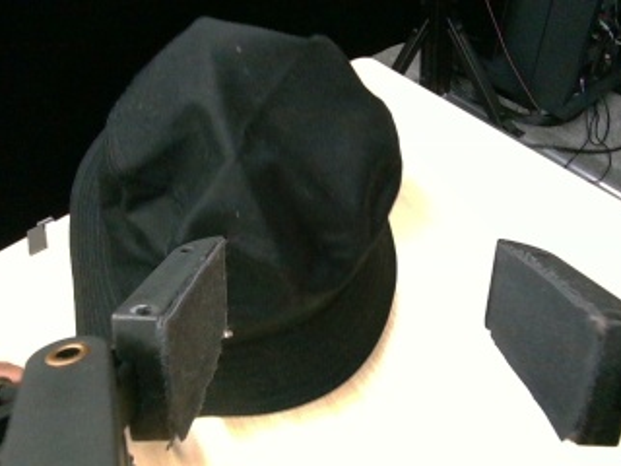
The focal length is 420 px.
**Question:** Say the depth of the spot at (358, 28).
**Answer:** 136 cm or so.

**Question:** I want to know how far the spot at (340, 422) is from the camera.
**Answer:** That's 33 cm.

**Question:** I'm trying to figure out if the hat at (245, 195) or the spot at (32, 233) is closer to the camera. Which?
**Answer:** Going with the hat at (245, 195).

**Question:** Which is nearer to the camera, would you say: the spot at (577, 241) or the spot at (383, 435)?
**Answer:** That would be the spot at (383, 435).

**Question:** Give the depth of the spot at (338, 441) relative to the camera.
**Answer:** 32 cm.

